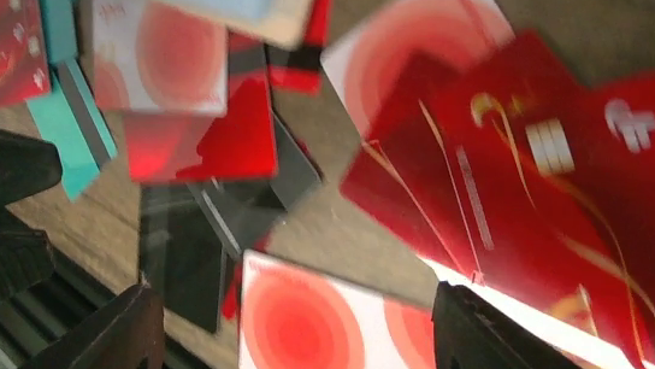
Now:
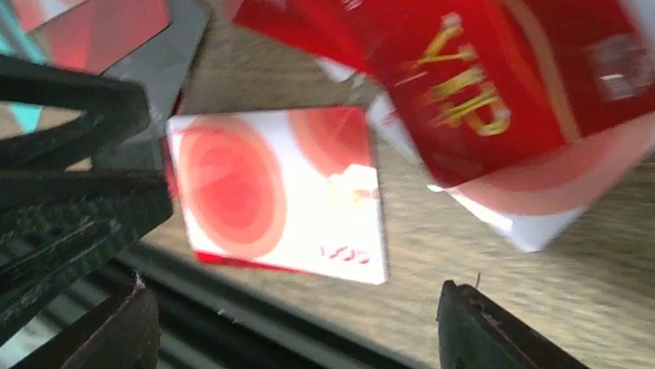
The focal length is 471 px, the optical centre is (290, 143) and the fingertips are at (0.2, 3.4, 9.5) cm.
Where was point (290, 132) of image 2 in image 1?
[384, 318]
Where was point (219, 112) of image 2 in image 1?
[307, 267]
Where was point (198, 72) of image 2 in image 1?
[292, 223]
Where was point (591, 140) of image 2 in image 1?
out of view
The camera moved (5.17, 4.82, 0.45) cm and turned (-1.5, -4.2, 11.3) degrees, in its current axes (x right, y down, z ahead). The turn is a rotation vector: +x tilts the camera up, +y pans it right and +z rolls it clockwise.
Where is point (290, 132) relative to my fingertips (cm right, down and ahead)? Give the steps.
Match in image 1: (384, 318)
Lens distortion: small
Without the rotation = (384, 318) rotated by (1.5, 4.2, -11.3) degrees = (451, 282)
Parallax in x = 451 - 290 = 161 px
Pixels from centre = 451 - 290 = 161 px
Depth = (focal length * move right - pixels from centre * move ahead) / parallax = (471 * 5.17 - 161 * 0.45) / 161 = (2435.07 - 72.45) / 161 = 2362.62 / 161 = 14.7 cm
Right of the camera = (x - centre x) * depth / focal length = (290 - 290) * 14.7 / 471 = 0.0 cm
Down from the camera = (y - centre y) * depth / focal length = (132 - 143) * 14.7 / 471 = -0.3 cm
Offset = (right, down, depth) - fingertips = (0.0, -0.3, 14.7) - (0.2, 3.4, 9.5) = (-0.2, -3.7, 5.2) cm
Between the fingers? no
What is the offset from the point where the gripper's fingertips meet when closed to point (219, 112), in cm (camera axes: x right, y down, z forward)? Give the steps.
Match in image 1: (307, 267)
Lens distortion: small
Without the rotation = (307, 267) rotated by (1.5, 4.2, -11.3) degrees = (364, 246)
Parallax in x = 364 - 219 = 145 px
Pixels from centre = 364 - 290 = 74 px
Depth = (focal length * move right - pixels from centre * move ahead) / parallax = (471 * 5.17 - 74 * 0.45) / 145 = (2435.07 - 33.3) / 145 = 2401.77 / 145 = 16.6 cm
Right of the camera = (x - centre x) * depth / focal length = (219 - 290) * 16.6 / 471 = -2.5 cm
Down from the camera = (y - centre y) * depth / focal length = (112 - 143) * 16.6 / 471 = -1.1 cm
Offset = (right, down, depth) - fingertips = (-2.5, -1.1, 16.6) - (0.2, 3.4, 9.5) = (-2.7, -4.5, 7.1) cm
Between the fingers? no
